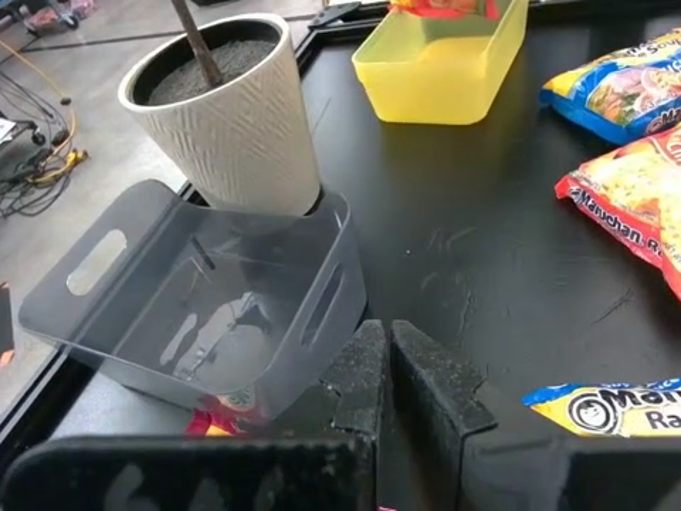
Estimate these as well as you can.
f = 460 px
Q: Depth reading at the spot at x=114, y=151?
(1) 2544 millimeters
(2) 622 millimeters
(3) 994 millimeters
(4) 1591 millimeters
A: 1
Q: What distance separates the spot at x=54, y=217 from the camera?
(1) 2243 millimeters
(2) 1105 millimeters
(3) 4553 millimeters
A: 1
Q: distance from the spot at x=114, y=151 to the spot at x=362, y=398?
(1) 1315 millimeters
(2) 1932 millimeters
(3) 2839 millimeters
A: 3
Q: Looking at this photo, is the spot at x=375, y=383 farther from the camera than the spot at x=626, y=410?
(1) Yes
(2) No
A: 2
Q: Find the distance between the spot at x=440, y=392 and the camera.
(1) 104 millimeters
(2) 69 millimeters
A: 2
Q: What distance separates the spot at x=362, y=398 from the camera?
(1) 22 millimeters
(2) 68 millimeters
(3) 13 millimeters
(4) 39 millimeters
A: 2
